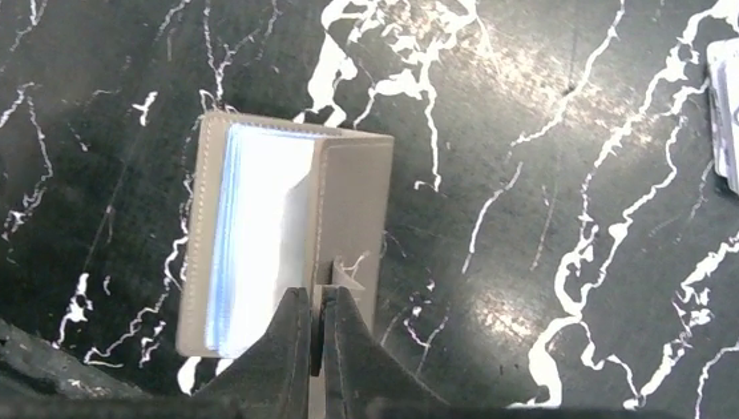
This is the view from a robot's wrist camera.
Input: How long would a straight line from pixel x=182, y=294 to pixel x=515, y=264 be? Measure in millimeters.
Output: 148 mm
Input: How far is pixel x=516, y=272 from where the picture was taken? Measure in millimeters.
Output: 261 mm
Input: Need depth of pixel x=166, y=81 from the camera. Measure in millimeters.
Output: 252 mm
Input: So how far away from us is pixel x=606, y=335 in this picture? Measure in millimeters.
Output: 264 mm
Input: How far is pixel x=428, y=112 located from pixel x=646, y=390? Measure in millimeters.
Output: 160 mm
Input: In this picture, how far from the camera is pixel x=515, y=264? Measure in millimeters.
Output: 260 mm
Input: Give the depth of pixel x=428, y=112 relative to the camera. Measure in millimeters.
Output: 250 mm
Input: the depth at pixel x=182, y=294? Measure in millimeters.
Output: 248 mm
